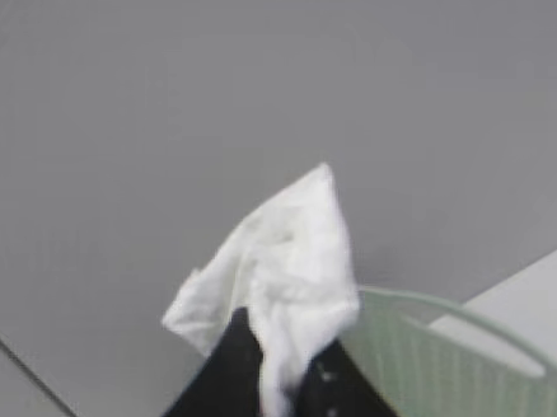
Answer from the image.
- camera range to point (150, 20): 246 mm.
- camera-to-point (201, 94) distance: 270 mm.
- point (68, 17) compared to point (331, 338), nearer: Point (331, 338).
- point (366, 64) ↔ point (482, 70) distance: 69 mm.
- estimated depth of point (366, 64): 294 mm.
- point (482, 70) z-depth: 322 mm.
- est. distance point (538, 24) to point (150, 20): 199 mm.
- camera range to point (538, 24): 321 mm.
